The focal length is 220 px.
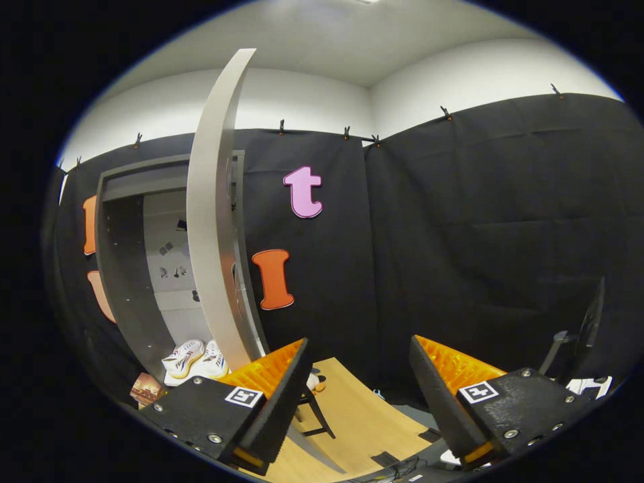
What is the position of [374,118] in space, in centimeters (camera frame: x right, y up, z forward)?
(47.6, 147.5, 190.3)

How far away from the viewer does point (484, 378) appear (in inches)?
2.52

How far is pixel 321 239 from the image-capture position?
3.576 ft

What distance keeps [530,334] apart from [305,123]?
2141 millimetres

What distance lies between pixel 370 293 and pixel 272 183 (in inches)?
33.11

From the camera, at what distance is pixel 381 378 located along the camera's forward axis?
117.3cm

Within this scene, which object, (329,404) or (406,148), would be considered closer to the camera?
(329,404)

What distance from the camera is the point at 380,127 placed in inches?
72.47

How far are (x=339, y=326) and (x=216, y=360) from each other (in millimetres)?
708

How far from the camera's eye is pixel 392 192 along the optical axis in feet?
3.521

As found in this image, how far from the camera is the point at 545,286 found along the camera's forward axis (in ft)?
1.433

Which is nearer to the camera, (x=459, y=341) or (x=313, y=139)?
(x=459, y=341)

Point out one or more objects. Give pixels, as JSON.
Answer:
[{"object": "stand", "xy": [587, 329]}, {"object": "light wooden tabletop", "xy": [355, 416]}, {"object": "shoe cabinet", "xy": [127, 268]}]

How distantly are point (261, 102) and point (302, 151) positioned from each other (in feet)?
3.300

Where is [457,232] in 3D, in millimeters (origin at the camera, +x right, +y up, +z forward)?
(541, 48, 765)

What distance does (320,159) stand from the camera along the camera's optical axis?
1115mm

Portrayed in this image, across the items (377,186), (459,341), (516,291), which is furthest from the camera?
(377,186)

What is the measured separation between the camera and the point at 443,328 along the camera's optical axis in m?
0.816
